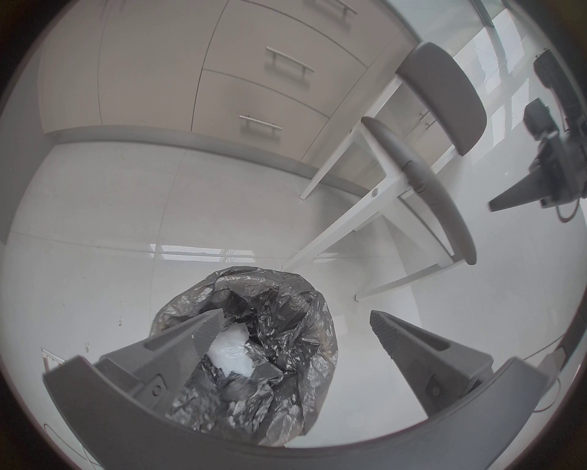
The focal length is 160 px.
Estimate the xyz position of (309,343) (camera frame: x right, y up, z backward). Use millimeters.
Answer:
(24, -151, -194)

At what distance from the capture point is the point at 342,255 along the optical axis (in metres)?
0.674

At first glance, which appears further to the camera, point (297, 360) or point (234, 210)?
point (234, 210)

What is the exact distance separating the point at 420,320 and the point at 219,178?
53.39 inches

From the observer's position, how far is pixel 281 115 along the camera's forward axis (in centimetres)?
46.1

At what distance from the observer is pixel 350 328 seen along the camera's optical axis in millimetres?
514

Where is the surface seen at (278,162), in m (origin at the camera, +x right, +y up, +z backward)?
(-0.065, 0.347, -0.703)

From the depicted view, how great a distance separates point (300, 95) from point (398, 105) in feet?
1.308

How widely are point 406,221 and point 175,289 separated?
520mm

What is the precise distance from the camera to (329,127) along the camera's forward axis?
0.527 meters

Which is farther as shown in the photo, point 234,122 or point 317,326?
point 234,122

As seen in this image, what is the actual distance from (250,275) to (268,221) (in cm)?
38.4

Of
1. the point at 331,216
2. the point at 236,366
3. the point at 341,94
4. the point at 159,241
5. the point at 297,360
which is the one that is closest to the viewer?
the point at 297,360

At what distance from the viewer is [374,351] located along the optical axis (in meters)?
0.510

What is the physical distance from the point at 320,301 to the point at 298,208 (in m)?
0.496

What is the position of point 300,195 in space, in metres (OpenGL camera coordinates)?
(0.034, 0.187, -0.721)

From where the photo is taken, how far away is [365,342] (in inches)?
20.22

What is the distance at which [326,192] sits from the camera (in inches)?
33.71

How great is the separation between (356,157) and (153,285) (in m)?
0.889

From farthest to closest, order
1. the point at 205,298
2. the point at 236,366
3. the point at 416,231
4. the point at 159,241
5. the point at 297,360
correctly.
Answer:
the point at 159,241 > the point at 416,231 > the point at 236,366 > the point at 297,360 > the point at 205,298

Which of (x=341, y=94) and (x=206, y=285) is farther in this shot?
(x=341, y=94)

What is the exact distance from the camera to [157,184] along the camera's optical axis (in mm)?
410

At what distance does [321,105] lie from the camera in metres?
0.442
